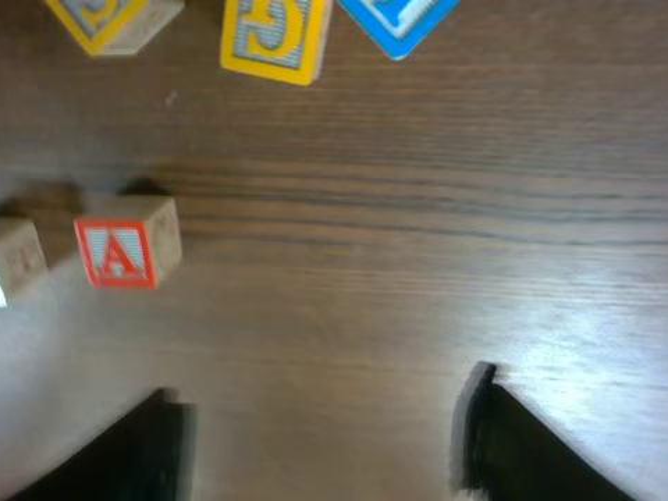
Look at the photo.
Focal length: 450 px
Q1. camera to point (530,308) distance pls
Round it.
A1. roughly 21 cm

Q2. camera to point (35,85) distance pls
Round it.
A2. roughly 18 cm

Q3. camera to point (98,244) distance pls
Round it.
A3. roughly 17 cm

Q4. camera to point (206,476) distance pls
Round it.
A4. roughly 27 cm

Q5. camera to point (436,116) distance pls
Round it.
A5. roughly 18 cm

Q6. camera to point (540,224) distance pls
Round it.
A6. roughly 19 cm

